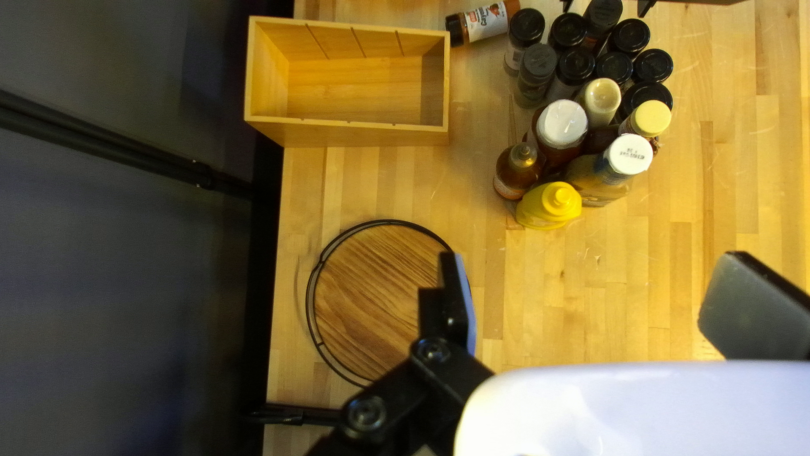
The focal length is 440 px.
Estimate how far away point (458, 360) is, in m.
0.102
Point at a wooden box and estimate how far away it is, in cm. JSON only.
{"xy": [347, 86], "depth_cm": 70.1}
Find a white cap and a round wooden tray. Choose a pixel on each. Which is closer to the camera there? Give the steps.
White cap: pixel (563, 119), depth ≈ 51.1 cm
Round wooden tray: pixel (378, 263), depth ≈ 65.4 cm
Comparison: 51.1 < 65.4
Answer: white cap
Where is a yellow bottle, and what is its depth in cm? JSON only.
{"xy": [549, 204], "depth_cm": 51.8}
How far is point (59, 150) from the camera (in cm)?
51.4
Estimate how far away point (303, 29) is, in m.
0.620
